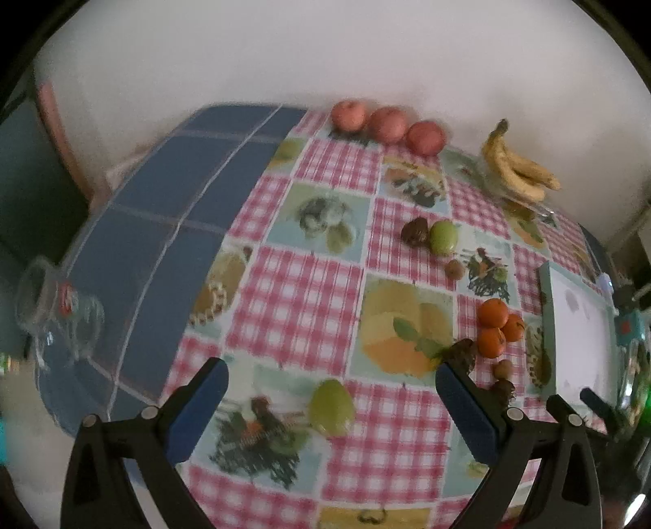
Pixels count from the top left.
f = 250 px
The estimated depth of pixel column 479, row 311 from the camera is 276 mm.
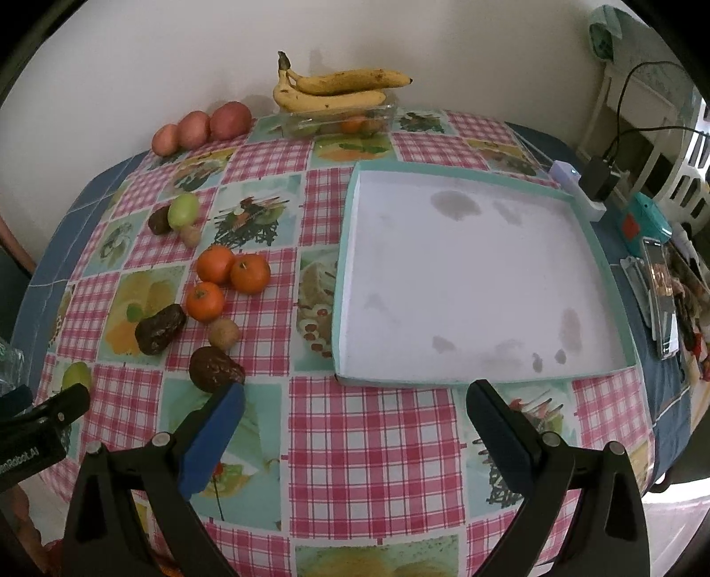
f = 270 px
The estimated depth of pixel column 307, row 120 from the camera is 331 mm.
